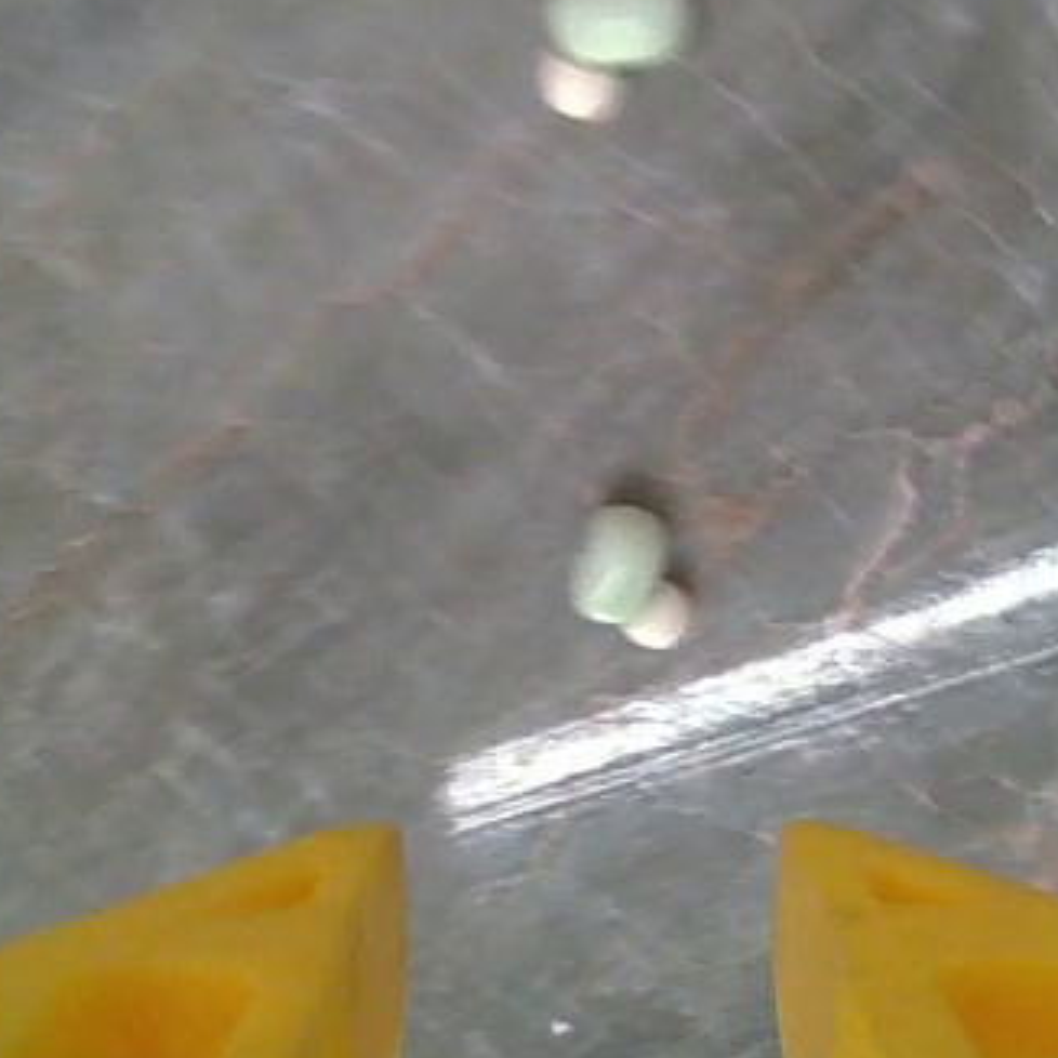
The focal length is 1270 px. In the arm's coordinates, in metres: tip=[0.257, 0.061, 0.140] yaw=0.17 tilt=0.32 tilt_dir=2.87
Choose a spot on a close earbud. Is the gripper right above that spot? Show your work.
Close earbud: at (615, 566)
Going straight down, the gripper lands at: (817, 381)
Error right in the picture ≈ -0.031 m
Error up in the picture ≈ -0.032 m
Picture right, in the arm's axes = (cos(yaw), sin(yaw)) = (cos(0.17), sin(0.17)) = (0.986, 0.169)
Picture up, in the arm's axes = (-sin(yaw), cos(yaw)) = (-0.169, 0.986)
Move = error right × picture right + error up × picture up = -0.031 × (0.986, 0.169) + (-0.032) × (-0.169, 0.986) = (-0.025, -0.037) m
Target = tip + move = (0.257, 0.061) + (-0.025, -0.037) = (0.232, 0.024) m
Distance to move = √((-0.025)² + (-0.037)²) = 0.045 m
Lined up (within 0.02 m)? 0.045 ≥ 0.02, so no
